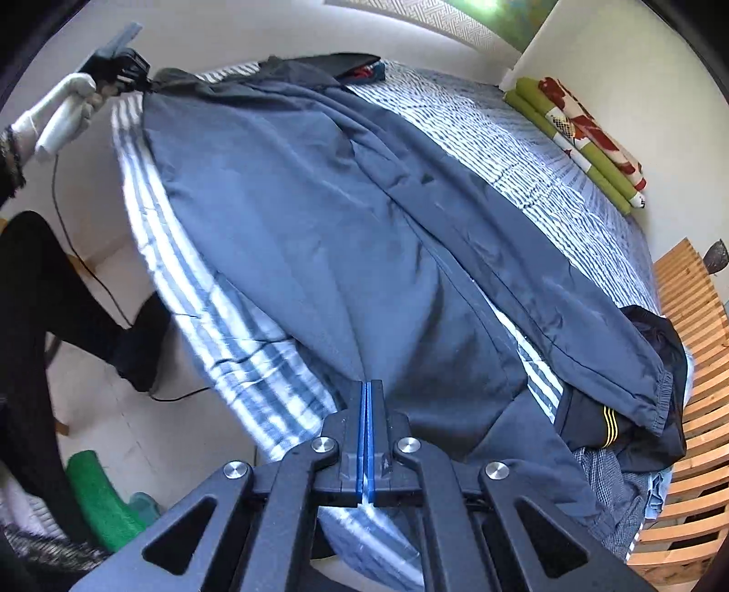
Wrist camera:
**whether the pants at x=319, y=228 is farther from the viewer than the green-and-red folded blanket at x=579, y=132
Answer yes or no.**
No.

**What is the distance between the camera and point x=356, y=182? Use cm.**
27.6 centimetres.

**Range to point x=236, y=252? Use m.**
Approximately 0.195 metres.

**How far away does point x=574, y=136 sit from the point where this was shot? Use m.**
Estimated at 0.918 metres.

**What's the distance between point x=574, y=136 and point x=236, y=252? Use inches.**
Estimated: 61.7 inches.

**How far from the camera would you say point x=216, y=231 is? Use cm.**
Roughly 20.0 centimetres from the viewpoint.

